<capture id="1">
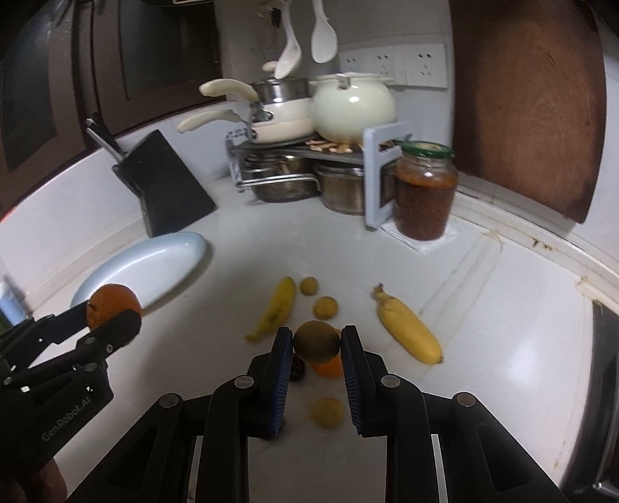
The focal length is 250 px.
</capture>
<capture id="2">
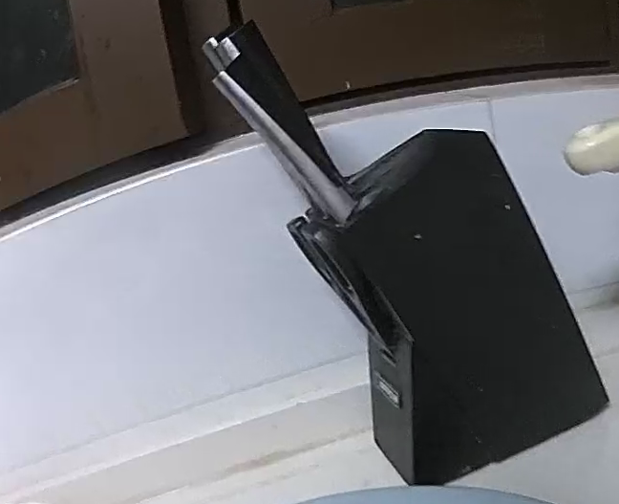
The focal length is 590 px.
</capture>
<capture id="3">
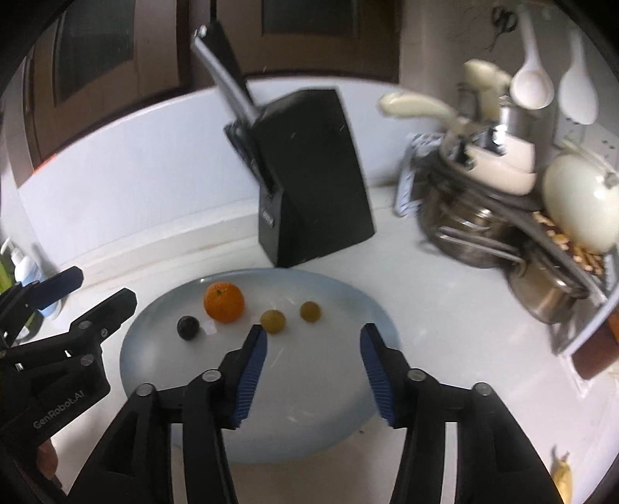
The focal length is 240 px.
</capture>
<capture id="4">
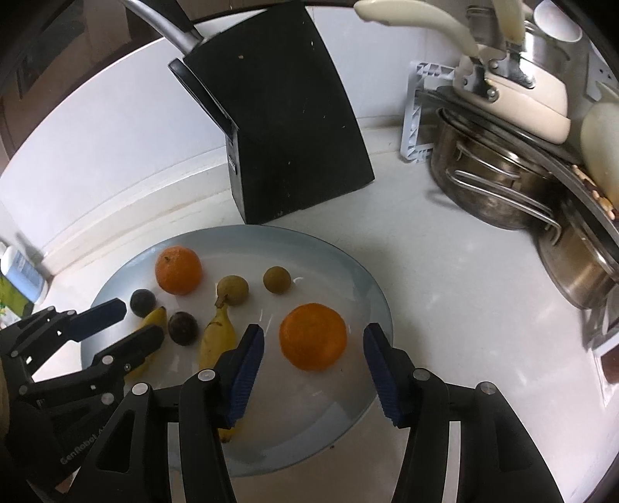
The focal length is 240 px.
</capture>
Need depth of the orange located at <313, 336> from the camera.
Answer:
~14.3cm
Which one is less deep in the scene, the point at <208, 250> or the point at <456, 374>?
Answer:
The point at <456, 374>
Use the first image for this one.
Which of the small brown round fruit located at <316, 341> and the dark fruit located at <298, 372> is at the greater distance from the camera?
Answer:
The dark fruit
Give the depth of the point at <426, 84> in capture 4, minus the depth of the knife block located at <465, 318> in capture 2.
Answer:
-12.9cm
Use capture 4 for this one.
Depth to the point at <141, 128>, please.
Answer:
~20.8cm
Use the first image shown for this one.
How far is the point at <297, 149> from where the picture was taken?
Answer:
~44.6cm
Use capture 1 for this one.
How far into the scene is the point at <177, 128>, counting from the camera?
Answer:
~39.1cm
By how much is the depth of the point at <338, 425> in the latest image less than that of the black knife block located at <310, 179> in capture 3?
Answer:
13.3cm
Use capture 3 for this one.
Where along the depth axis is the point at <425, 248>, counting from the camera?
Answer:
~36.6cm
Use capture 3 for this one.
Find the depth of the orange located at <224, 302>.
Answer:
~24.4cm
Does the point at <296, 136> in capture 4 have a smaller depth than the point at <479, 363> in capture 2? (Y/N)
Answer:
Y
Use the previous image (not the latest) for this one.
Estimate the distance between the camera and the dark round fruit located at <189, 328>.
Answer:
~23.3cm
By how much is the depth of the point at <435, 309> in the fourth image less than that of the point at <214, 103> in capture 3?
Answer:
6.1cm
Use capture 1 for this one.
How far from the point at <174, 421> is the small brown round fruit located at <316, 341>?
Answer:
~7.4cm
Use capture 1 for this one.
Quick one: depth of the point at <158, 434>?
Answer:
~4.5cm
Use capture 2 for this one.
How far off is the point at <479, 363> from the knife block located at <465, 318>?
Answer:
~3.5cm
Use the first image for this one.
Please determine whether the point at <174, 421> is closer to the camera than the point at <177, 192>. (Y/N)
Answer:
Y
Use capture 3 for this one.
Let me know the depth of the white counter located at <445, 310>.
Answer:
~27.2cm
